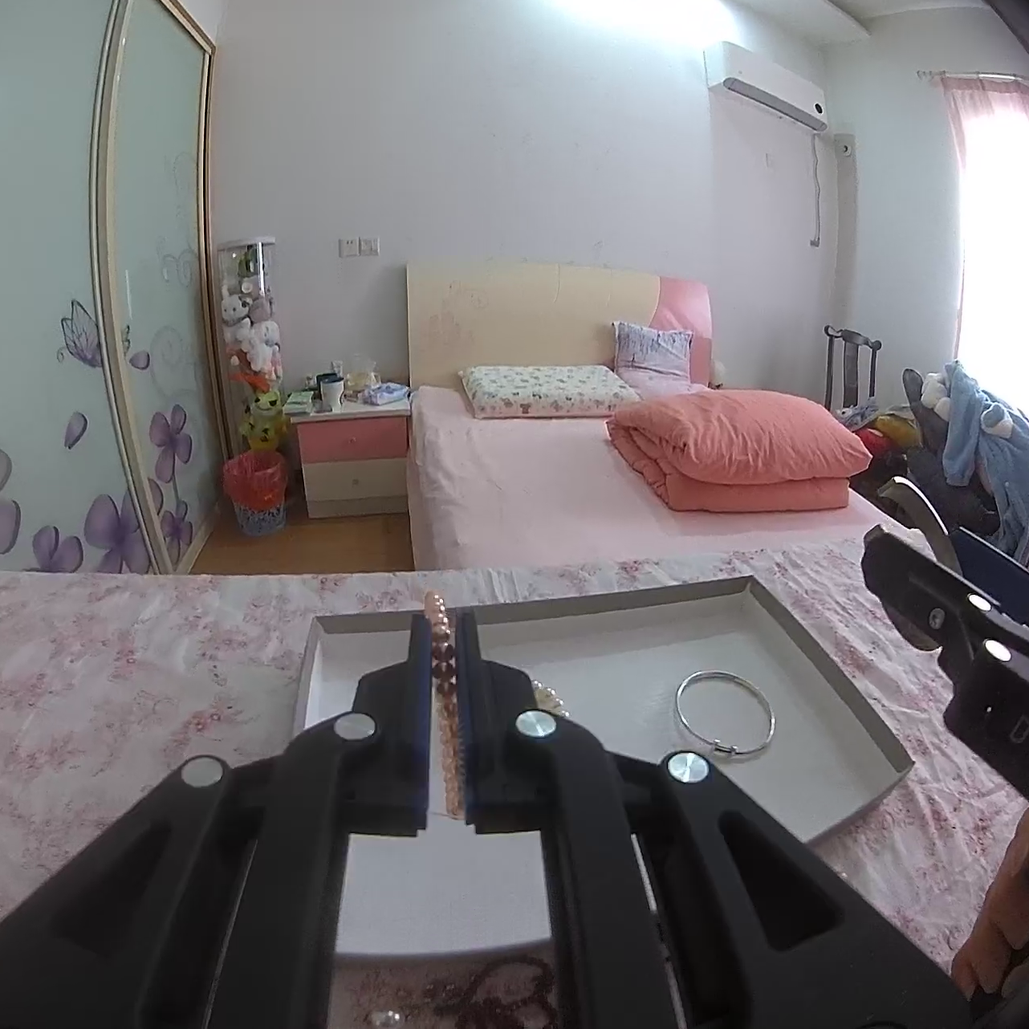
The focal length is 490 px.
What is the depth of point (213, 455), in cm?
200.8
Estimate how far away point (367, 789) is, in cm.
6.7
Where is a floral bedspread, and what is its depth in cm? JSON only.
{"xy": [58, 693], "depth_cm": 25.0}
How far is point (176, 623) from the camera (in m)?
0.333
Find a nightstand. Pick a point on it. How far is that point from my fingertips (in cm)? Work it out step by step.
Where the fingertips would meet: pixel (441, 637), depth ≈ 13.1 cm
Nightstand: pixel (353, 451), depth ≈ 190.6 cm
Forward = object depth - fingertip depth = 190.6 - 13.1 = 177.5 cm
Right of the fingertips ≈ -34.9 cm
Down from the fingertips ≈ -25.9 cm
Total distance = √(forward² + right² + down²) = √(177.5² + (-34.9)² + (-25.9)²) = 182.7 cm
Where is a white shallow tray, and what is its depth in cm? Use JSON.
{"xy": [451, 889], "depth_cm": 17.0}
